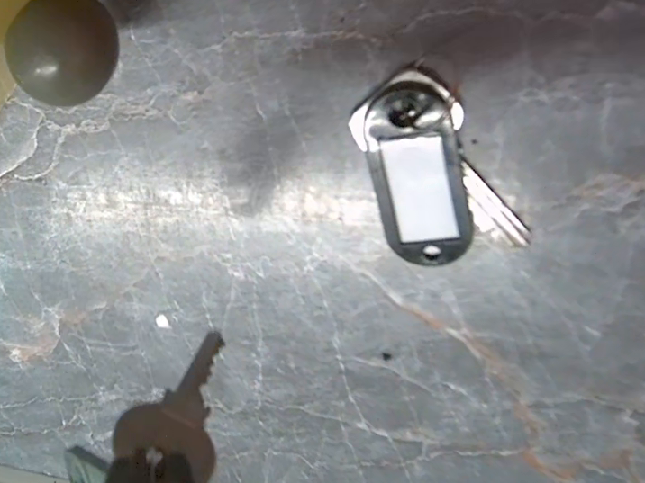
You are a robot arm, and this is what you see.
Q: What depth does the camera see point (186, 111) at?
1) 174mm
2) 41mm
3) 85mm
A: 1)
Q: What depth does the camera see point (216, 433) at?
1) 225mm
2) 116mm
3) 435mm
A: 1)
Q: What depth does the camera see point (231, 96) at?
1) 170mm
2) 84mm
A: 1)
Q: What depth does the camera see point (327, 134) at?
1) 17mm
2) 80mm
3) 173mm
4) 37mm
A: 3)
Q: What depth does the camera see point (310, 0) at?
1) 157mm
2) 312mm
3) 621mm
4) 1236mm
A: 1)
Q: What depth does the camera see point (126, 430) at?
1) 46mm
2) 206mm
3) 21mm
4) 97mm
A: 4)
